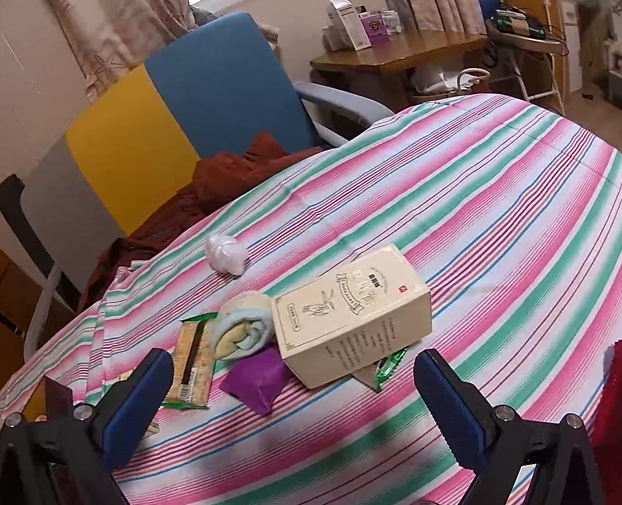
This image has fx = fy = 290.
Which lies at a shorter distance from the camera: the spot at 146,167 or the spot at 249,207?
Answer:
spot at 249,207
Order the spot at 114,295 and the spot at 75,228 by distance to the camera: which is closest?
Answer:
spot at 114,295
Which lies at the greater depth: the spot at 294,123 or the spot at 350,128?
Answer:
spot at 350,128
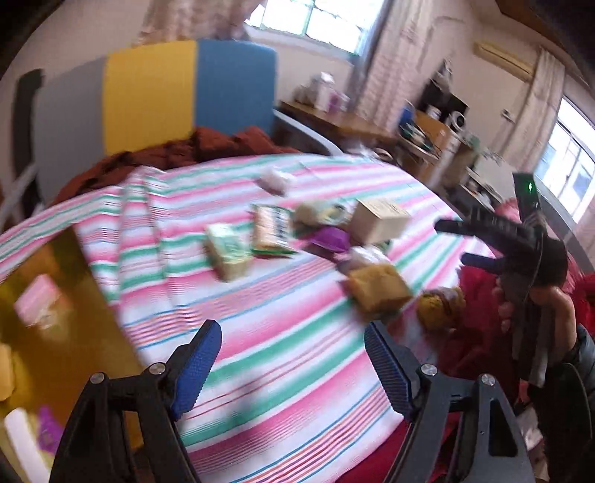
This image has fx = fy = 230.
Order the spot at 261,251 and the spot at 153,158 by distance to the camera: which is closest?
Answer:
spot at 261,251
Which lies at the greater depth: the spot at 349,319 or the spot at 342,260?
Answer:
spot at 342,260
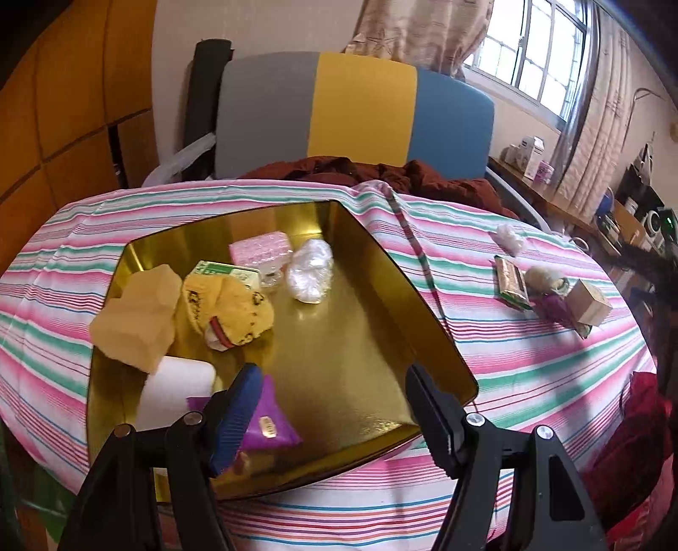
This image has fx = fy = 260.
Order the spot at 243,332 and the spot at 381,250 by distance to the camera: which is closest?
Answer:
spot at 243,332
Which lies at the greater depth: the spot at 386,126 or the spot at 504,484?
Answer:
spot at 386,126
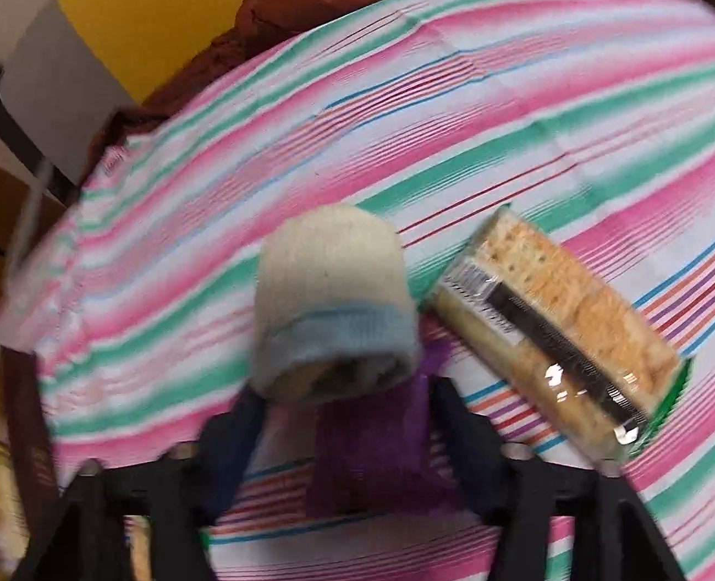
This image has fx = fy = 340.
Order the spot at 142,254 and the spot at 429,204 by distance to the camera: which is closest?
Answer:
spot at 429,204
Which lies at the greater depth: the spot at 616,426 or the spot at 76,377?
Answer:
spot at 76,377
